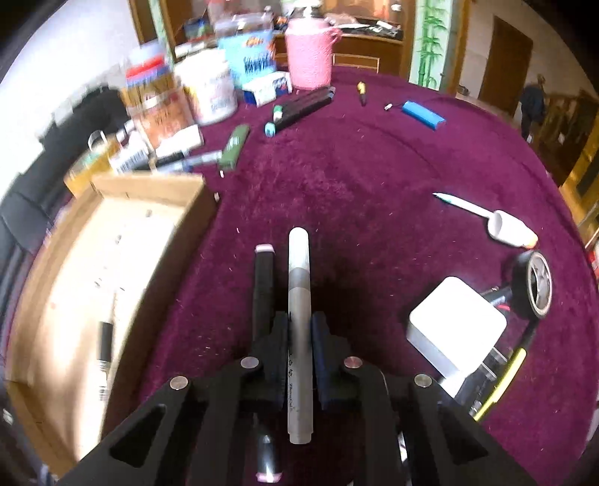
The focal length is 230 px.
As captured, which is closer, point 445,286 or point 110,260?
point 445,286

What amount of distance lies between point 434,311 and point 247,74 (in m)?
0.41

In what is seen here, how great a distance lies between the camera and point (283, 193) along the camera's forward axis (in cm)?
19.0

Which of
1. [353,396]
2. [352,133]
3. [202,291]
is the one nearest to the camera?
[353,396]

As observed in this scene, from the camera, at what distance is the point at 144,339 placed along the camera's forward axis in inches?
4.60

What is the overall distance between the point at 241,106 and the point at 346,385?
1.283 ft

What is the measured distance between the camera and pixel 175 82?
19.4 centimetres

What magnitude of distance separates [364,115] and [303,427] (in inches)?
13.73

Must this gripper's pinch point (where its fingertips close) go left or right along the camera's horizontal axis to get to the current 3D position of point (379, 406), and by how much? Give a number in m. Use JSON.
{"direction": "right", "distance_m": 0.024}

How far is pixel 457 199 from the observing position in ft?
0.57

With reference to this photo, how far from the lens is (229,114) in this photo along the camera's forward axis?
0.29 meters

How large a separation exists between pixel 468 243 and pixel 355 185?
0.11 m

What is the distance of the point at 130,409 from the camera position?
0.10 metres

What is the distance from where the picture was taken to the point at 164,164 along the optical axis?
0.727ft

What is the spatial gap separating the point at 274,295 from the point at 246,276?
2.7cm

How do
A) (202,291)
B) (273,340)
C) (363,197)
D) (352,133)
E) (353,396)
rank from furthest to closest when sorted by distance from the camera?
(352,133) > (363,197) > (202,291) > (273,340) > (353,396)

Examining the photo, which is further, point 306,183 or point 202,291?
point 306,183

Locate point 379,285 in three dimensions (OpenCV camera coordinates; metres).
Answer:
(0.055, 0.018, 0.144)

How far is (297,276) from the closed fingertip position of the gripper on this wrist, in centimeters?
2.6

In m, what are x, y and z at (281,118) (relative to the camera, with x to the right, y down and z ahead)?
(-0.018, -0.173, 0.248)

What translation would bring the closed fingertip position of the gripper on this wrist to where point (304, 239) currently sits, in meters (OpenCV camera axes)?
(0.004, -0.048, 0.018)

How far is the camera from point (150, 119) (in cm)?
20.4

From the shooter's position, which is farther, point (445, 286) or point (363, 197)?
point (363, 197)

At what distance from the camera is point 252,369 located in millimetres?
73

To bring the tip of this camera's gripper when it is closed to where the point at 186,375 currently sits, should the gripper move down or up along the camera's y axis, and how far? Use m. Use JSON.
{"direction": "down", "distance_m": 0.037}

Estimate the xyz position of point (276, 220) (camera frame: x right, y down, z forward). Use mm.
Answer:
(-15, -28, 175)

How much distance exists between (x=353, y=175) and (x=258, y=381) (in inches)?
7.37
